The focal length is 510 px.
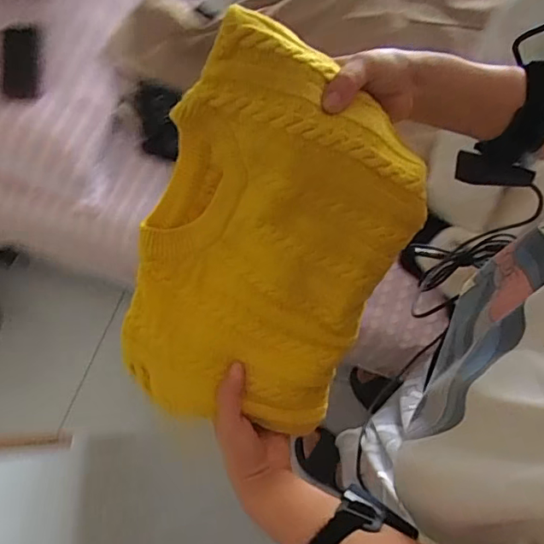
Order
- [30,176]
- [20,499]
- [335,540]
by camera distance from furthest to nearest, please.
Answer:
[20,499], [30,176], [335,540]

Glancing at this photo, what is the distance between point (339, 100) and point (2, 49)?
0.834 m

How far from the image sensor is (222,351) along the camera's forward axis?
45.6 centimetres

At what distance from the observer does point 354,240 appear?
420mm

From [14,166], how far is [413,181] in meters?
0.834

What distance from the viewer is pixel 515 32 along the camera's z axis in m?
0.886

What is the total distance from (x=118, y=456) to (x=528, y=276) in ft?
3.540

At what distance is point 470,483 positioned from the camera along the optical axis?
0.991 feet

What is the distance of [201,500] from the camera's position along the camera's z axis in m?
1.259

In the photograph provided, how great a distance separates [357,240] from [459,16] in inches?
28.60

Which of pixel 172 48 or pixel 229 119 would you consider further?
pixel 172 48

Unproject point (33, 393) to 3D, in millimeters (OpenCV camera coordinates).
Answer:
(-598, 304, 1301)

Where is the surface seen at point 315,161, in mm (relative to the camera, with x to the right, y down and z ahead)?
(33, -84, 386)

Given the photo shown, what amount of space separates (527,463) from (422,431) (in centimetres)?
17.1

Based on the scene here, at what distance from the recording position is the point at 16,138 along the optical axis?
95.6 cm

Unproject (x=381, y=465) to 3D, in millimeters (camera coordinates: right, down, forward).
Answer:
(138, 243, 643)

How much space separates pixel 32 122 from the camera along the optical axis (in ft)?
3.140

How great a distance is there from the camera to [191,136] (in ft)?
1.380

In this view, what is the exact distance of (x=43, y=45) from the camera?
100.1 cm

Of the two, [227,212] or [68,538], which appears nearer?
[227,212]

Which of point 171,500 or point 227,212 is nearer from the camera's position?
point 227,212

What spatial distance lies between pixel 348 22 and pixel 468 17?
0.719 feet

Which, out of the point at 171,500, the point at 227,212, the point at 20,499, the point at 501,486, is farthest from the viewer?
the point at 171,500
